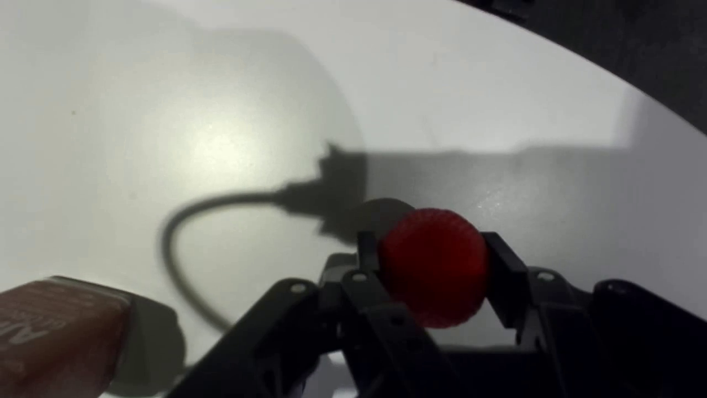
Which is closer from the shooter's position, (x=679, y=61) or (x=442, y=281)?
(x=442, y=281)

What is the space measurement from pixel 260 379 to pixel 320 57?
0.454 feet

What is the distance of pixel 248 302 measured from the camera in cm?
18.7

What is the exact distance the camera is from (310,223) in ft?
0.61

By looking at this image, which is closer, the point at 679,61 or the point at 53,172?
the point at 53,172

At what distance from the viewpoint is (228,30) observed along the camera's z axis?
0.18 meters

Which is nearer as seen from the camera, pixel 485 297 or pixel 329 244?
pixel 485 297

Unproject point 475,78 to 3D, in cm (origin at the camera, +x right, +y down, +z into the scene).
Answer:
(5.5, -5.6, 18.6)

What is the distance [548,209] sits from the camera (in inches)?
7.61

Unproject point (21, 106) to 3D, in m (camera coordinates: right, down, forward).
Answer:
(-0.142, -0.040, 0.173)

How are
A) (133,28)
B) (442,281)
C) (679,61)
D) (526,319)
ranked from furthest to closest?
(679,61) > (133,28) > (442,281) > (526,319)

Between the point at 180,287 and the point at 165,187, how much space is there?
0.05 metres

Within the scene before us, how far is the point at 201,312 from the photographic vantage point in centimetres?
18.6

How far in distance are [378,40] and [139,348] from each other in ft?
0.58

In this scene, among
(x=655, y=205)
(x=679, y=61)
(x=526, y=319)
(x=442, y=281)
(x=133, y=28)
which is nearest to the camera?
(x=526, y=319)

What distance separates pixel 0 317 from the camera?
0.13 m

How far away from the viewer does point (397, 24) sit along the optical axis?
181mm

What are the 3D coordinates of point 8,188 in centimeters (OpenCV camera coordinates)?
(-15.0, -0.6, 17.5)

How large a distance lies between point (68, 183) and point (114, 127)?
0.103ft

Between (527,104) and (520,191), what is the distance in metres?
0.04

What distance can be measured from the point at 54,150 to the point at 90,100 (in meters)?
0.03

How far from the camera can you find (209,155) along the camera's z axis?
0.591ft

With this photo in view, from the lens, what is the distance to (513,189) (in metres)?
0.19
